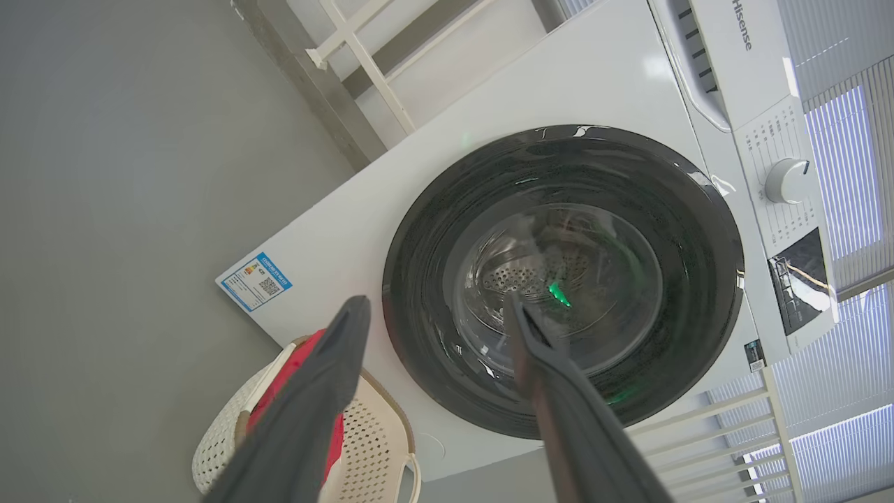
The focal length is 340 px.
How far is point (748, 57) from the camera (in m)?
0.35
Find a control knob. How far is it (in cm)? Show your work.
Location: (785, 179)
Endpoints: (787, 158), (787, 203)
Size in the image = 203 - 158 = 45 px
True size ~ 5.3 cm
Distance from the camera = focal length * true size / size in the image = 340 * 5.3 / 45 = 40.0 cm
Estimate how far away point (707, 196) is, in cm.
36.6
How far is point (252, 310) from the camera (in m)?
0.54
